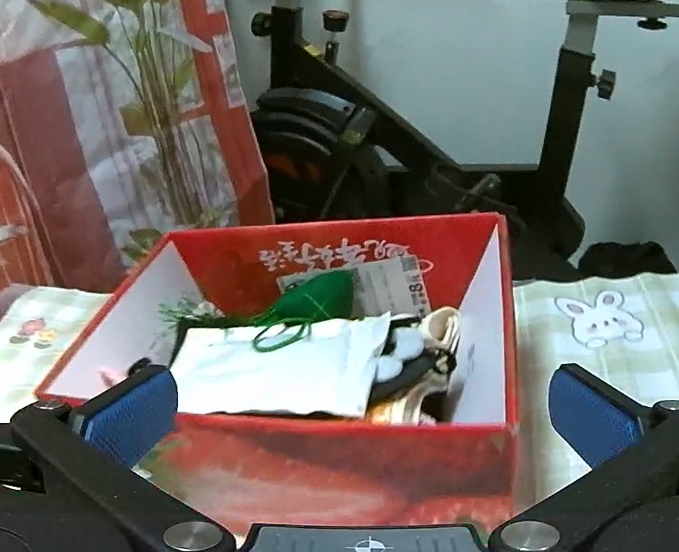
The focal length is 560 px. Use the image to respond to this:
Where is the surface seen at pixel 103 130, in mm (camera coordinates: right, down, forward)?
(-376, -225, 837)

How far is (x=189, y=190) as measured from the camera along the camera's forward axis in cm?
101.9

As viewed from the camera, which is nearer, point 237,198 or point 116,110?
point 116,110

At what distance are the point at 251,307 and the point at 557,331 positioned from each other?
28.9 cm

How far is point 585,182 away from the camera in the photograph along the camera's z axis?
1253 mm

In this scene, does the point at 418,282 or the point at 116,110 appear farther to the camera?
the point at 116,110

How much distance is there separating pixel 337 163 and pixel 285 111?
0.521 ft

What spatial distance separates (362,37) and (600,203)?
0.708 m

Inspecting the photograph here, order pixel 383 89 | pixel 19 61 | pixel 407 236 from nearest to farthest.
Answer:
pixel 407 236, pixel 19 61, pixel 383 89

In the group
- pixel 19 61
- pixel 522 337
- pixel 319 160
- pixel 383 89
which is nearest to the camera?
pixel 522 337

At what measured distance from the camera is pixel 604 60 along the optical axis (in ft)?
3.567

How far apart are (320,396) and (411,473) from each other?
0.079 m

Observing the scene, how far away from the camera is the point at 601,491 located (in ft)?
0.213

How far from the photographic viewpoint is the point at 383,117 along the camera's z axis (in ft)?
3.679

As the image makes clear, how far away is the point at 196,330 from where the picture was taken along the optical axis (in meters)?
0.441

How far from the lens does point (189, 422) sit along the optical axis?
309mm

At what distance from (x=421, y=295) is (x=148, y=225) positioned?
616 millimetres

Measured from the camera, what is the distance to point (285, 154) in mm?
1246

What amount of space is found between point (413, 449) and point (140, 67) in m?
0.821

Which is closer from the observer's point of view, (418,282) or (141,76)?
(418,282)

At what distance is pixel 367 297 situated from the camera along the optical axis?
0.507 meters

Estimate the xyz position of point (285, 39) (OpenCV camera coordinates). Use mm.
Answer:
(-116, -485, 1112)

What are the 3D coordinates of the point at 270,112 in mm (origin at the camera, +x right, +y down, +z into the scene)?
(-152, -352, 1204)
